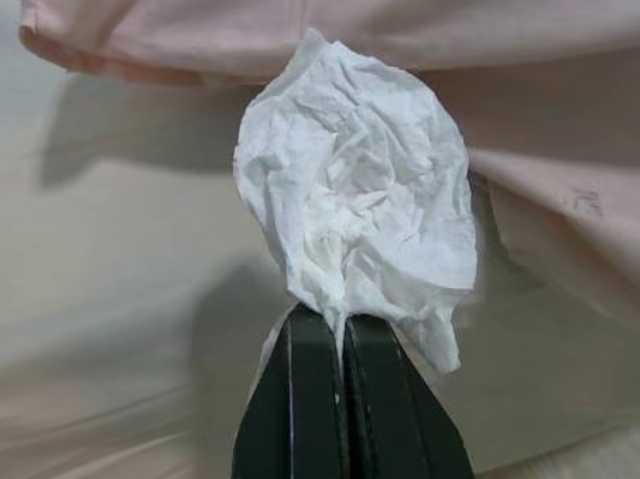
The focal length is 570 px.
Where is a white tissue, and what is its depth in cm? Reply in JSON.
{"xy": [353, 157], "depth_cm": 11.6}
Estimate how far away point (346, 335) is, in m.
0.095
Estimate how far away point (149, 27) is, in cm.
17.6
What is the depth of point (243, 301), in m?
0.199
